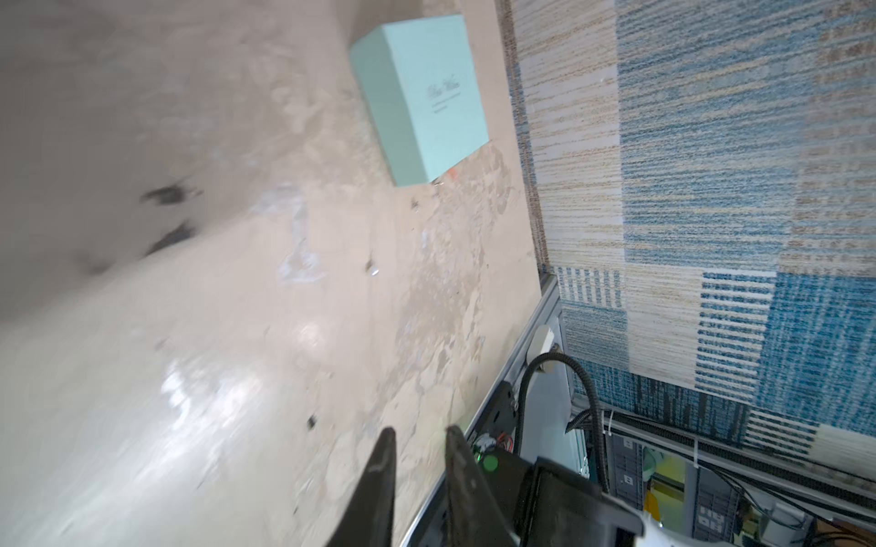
Tell me how to nudge the arm so it's aiming right at the closed mint box seen at (427, 94). Use centimeters. Count right and down as positive.
0.3, -9.1
Does the TCP fall short of the closed mint box seen at (427, 94) after 30 centimeters along its heading? Answer yes or no.
No
